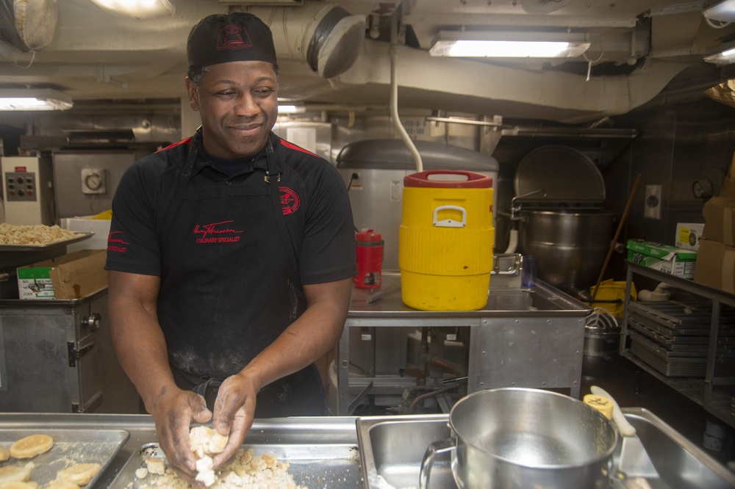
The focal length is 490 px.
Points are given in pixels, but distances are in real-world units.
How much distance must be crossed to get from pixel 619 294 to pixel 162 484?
4367mm

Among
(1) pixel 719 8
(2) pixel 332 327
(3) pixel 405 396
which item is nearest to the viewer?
(2) pixel 332 327

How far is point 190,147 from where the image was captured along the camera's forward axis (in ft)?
4.63

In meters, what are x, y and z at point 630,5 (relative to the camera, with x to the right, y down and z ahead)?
(1.59, -1.44, 2.92)

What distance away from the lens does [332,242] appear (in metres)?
1.35

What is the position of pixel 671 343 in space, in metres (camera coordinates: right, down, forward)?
(2.01, 0.65, 3.21)

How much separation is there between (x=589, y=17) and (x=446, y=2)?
34.9 inches

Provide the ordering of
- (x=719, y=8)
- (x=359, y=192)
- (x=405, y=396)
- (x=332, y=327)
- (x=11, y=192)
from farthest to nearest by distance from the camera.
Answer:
(x=11, y=192), (x=359, y=192), (x=405, y=396), (x=719, y=8), (x=332, y=327)

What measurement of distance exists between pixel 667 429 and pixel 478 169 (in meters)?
3.27

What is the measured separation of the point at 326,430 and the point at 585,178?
4492 mm

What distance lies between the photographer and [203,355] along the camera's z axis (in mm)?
1400

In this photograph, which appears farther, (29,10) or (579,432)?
(29,10)

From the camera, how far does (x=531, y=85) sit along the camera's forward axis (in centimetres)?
401

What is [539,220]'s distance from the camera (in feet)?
14.3

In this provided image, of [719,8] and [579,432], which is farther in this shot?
[719,8]

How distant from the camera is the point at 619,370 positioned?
4.27 meters

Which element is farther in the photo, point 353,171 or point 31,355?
point 353,171

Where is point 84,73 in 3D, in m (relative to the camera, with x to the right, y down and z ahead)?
(-1.90, -1.15, 3.26)

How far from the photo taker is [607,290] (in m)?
4.42

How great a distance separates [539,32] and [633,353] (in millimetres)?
2453

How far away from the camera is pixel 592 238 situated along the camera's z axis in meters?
4.29

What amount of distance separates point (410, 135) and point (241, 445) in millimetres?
4382

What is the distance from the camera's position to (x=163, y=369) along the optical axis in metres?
1.15
